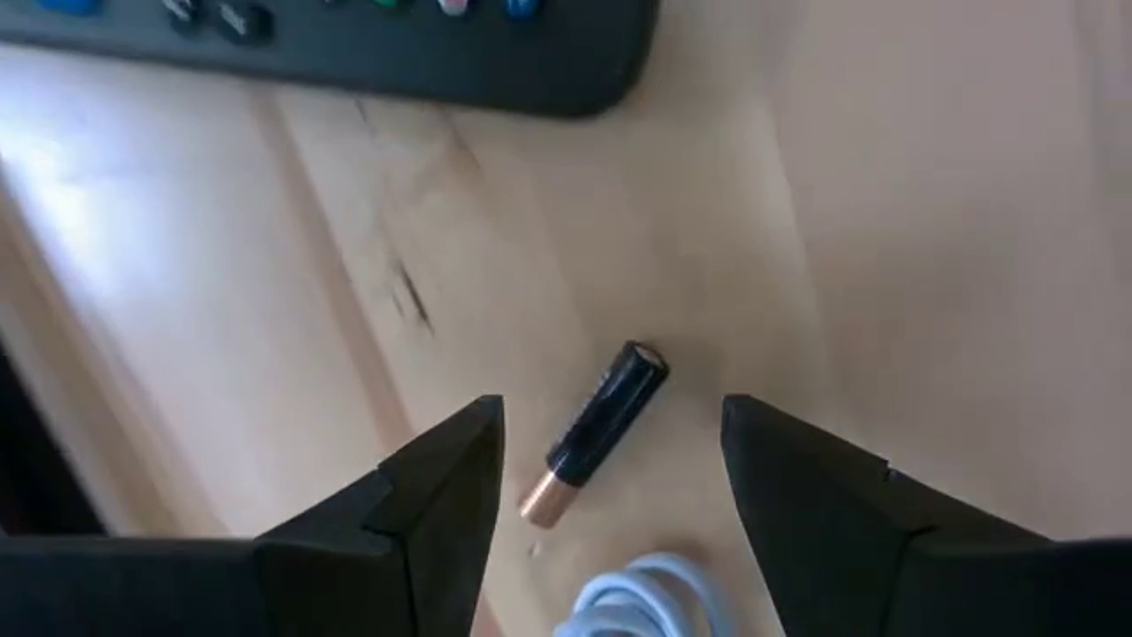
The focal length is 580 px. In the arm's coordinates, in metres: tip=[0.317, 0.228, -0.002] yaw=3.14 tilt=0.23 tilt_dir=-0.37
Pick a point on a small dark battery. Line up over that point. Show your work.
Small dark battery: at (593, 434)
Where the gripper would land: (624, 417)
Offset right in the image ≈ -0.006 m
Offset up in the image ≈ -0.004 m
Image right, in the arm's axes = (cos(yaw), sin(yaw)) = (cos(3.14), sin(3.14)) = (-1.000, 0.002)
Image up, in the arm's axes = (-sin(yaw), cos(yaw)) = (-0.002, -1.000)
Move = offset right × image right + offset up × image up = -0.006 × (-1.000, 0.002) + (-0.004) × (-0.002, -1.000) = (0.006, 0.004) m
Goal = tip + move = (0.317, 0.228) + (0.006, 0.004) = (0.323, 0.232) m
Length of the move = √(0.006² + 0.004²) = 0.007 m
Lined up already (within 0.02 m)? 0.007 < 0.02, so yes
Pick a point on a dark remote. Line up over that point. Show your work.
Dark remote: at (370, 43)
Where the gripper would land: (624, 417)
Offset right in the image ≈ -0.043 m
Offset up in the image ≈ 0.068 m
Image right, in the arm's axes = (cos(yaw), sin(yaw)) = (cos(3.14), sin(3.14)) = (-1.000, 0.002)
Image up, in the arm's axes = (-sin(yaw), cos(yaw)) = (-0.002, -1.000)
Move = offset right × image right + offset up × image up = -0.043 × (-1.000, 0.002) + 0.068 × (-0.002, -1.000) = (0.043, -0.068) m
Goal = tip + move = (0.317, 0.228) + (0.043, -0.068) = (0.360, 0.160) m
Length of the move = √(0.043² + (-0.068)²) = 0.080 m
Lined up already (within 0.02 m)? 0.080 ≥ 0.02, so no
